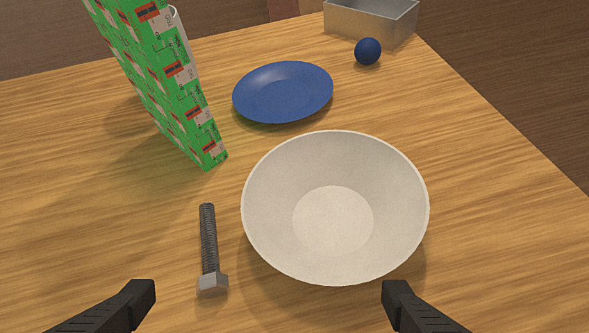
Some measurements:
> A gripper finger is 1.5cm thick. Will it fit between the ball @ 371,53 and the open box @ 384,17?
yes
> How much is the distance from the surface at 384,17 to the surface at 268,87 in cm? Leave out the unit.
20.2
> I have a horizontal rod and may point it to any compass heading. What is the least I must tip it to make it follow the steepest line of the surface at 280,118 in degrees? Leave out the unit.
21
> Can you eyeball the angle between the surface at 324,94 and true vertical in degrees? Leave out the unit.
72
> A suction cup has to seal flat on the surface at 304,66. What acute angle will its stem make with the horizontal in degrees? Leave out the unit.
72
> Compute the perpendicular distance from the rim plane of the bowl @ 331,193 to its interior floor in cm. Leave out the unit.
4.2
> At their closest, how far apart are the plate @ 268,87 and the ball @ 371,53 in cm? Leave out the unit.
5.3
